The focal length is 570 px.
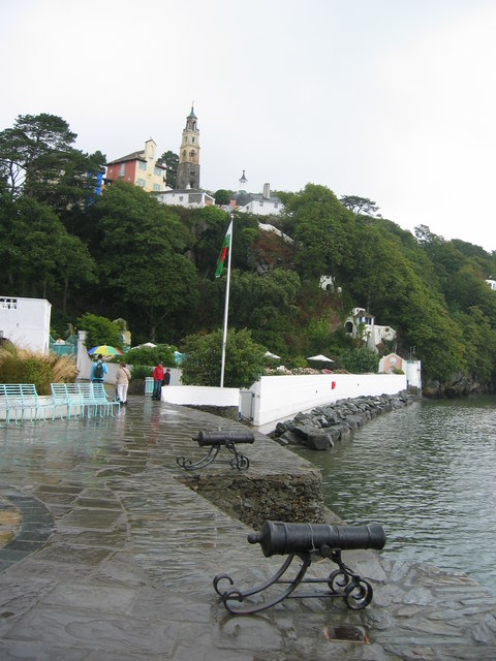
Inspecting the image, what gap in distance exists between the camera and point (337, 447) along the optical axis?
2073 centimetres

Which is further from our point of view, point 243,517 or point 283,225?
point 283,225

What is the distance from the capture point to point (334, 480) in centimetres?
1493

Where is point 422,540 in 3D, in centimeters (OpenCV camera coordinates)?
(307, 370, 1011)

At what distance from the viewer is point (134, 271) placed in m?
48.1

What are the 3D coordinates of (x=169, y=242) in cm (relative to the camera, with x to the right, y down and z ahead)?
(-682, -773, 5019)

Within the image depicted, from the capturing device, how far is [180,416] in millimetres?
16344

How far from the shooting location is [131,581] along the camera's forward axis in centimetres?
435

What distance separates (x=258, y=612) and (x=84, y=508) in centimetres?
296

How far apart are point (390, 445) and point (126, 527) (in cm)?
1789

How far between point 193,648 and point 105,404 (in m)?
12.6

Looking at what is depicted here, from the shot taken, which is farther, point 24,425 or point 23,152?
point 23,152

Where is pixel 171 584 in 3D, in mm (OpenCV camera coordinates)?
(-589, 1941, 4391)

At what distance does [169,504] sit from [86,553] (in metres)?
1.94

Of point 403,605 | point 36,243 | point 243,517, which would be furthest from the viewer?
point 36,243

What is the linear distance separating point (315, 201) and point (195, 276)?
18550 millimetres

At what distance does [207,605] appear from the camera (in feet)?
13.2

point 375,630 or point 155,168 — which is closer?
point 375,630

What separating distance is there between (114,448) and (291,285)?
4235 cm

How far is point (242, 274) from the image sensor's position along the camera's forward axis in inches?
2067

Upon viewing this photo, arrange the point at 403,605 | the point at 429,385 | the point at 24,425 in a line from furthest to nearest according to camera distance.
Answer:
the point at 429,385
the point at 24,425
the point at 403,605

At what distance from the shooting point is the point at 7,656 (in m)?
3.15

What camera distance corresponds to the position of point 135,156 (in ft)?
245
